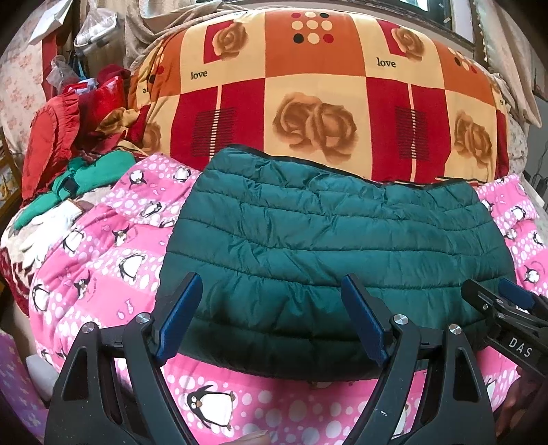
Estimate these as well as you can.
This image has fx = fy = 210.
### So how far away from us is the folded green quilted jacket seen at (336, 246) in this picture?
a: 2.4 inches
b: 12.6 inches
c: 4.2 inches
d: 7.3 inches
d

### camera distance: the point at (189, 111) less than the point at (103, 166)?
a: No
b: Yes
a

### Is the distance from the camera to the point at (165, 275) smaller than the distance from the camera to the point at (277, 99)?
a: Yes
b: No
a

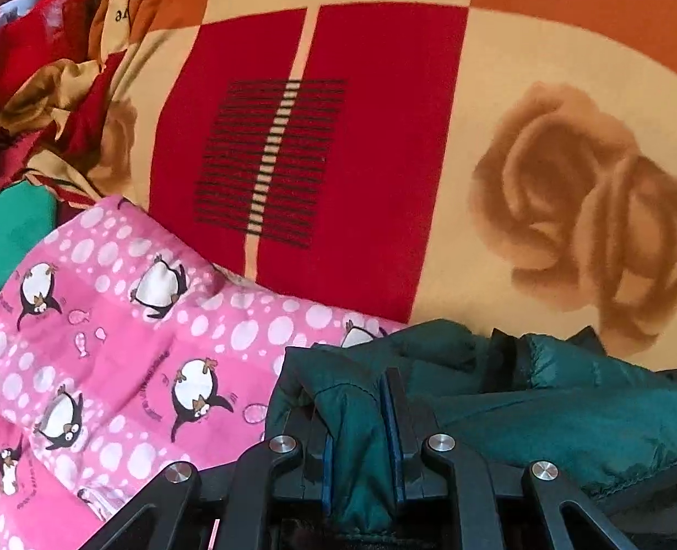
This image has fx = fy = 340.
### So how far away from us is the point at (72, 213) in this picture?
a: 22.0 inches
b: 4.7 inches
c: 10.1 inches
c

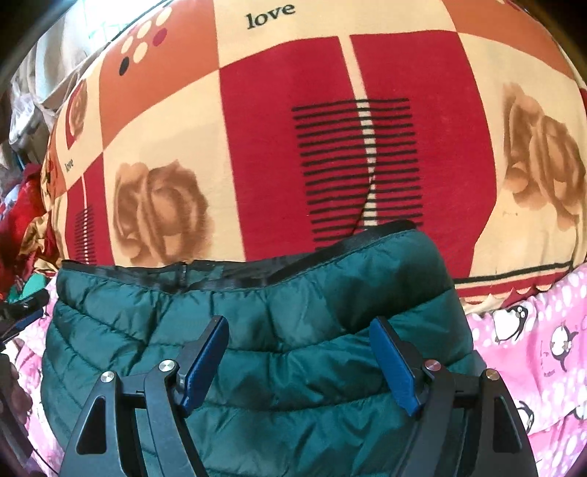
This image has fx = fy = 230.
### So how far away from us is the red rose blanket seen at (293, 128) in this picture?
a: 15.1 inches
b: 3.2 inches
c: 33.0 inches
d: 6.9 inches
d

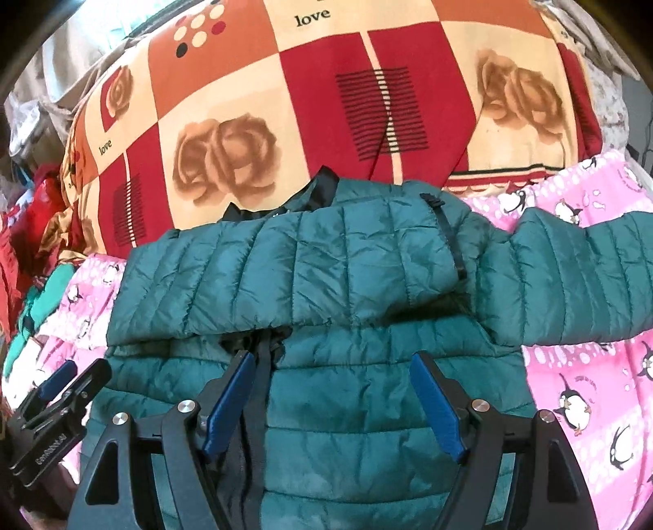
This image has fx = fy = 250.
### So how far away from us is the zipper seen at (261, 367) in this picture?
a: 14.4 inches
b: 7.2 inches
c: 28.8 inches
b

